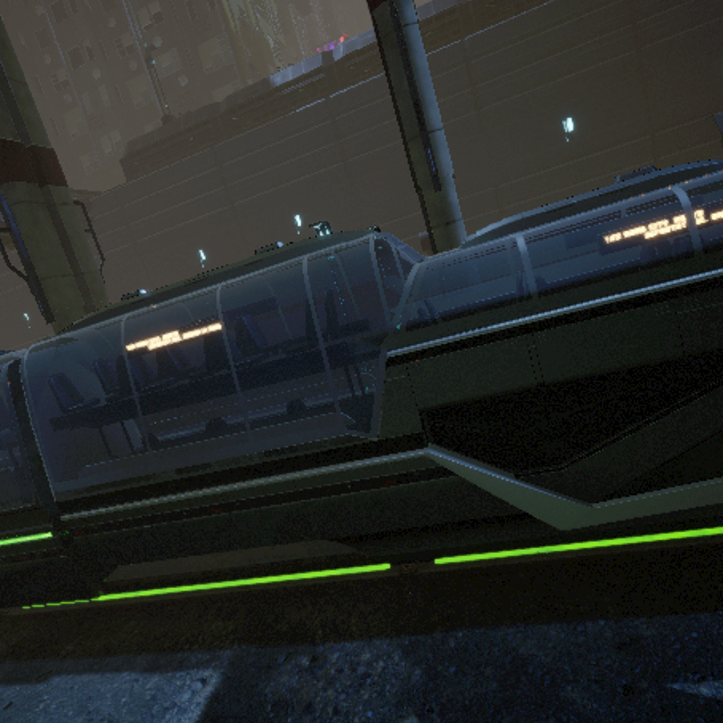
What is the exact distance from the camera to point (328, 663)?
7657 millimetres

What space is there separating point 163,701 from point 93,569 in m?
2.80

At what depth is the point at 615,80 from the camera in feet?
69.3

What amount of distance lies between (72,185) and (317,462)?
39061mm

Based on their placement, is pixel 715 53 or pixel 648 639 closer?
pixel 648 639

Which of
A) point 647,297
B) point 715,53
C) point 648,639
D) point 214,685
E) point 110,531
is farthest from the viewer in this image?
point 715,53

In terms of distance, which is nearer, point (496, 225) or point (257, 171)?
point (496, 225)

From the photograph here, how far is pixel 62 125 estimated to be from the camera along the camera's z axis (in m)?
37.4

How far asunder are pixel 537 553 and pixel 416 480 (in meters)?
2.93

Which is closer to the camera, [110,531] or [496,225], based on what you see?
[496,225]

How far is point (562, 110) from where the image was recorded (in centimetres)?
2181

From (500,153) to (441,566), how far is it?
1895 centimetres

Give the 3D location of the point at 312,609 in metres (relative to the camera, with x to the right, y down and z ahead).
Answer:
(-0.91, 4.48, 9.03)

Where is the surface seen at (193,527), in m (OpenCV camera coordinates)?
(-2.86, 2.82, 8.33)

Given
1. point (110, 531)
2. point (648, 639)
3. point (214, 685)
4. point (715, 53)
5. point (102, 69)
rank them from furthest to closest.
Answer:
point (102, 69) > point (715, 53) > point (110, 531) > point (214, 685) > point (648, 639)

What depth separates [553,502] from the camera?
6.99 m

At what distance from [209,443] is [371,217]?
18162 millimetres

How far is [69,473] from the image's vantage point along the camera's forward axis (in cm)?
954

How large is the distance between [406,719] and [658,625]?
11.6 ft

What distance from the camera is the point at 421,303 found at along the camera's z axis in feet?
80.9

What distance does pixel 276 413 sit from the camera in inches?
416

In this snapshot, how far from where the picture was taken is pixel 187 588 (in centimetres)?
1036

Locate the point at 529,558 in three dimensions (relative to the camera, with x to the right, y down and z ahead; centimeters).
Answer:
(274, 327, 860)
